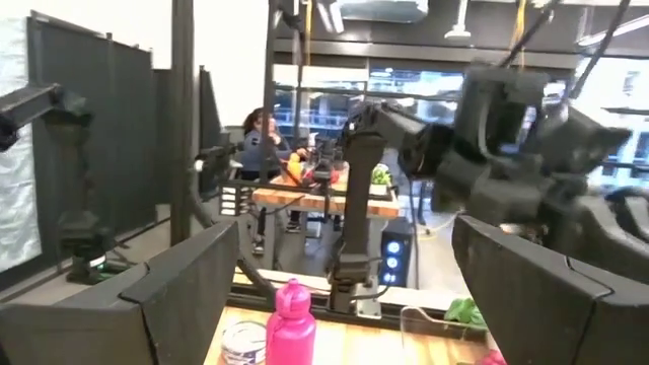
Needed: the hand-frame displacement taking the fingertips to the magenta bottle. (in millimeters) left: 52, down: 278, forward: 252
